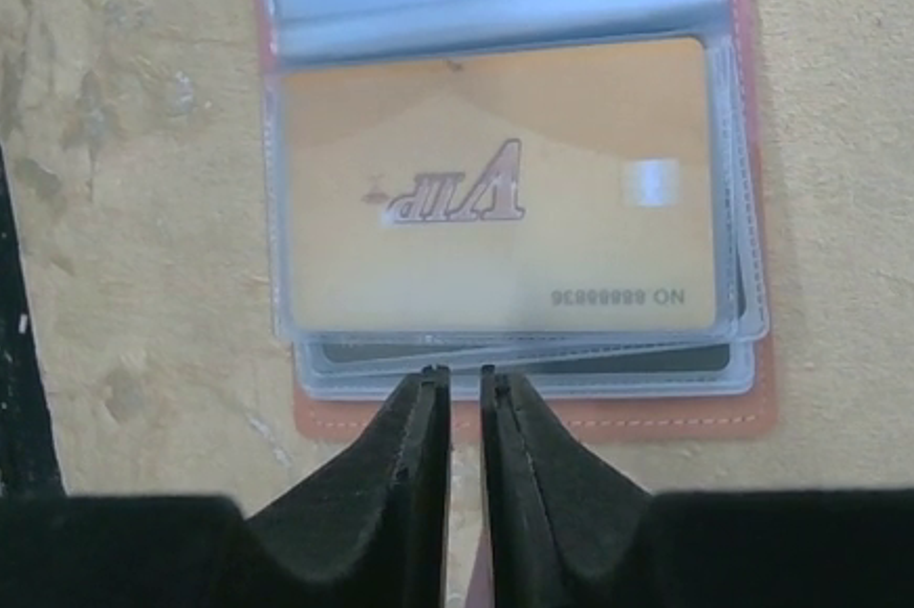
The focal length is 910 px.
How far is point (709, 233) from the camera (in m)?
0.167
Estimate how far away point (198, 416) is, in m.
0.219
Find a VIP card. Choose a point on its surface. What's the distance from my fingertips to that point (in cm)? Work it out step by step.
Where the fingertips would meet: pixel (466, 352), depth ≈ 14.8 cm
VIP card: pixel (502, 177), depth ≈ 17.7 cm
Forward = object depth - fingertip depth = 17.7 - 14.8 = 2.9 cm
Right of the fingertips ≈ 0.7 cm
Down from the fingertips ≈ -2.9 cm
Distance = √(forward² + right² + down²) = √(2.9² + 0.7² + (-2.9)²) = 4.2 cm
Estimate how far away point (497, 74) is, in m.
0.176
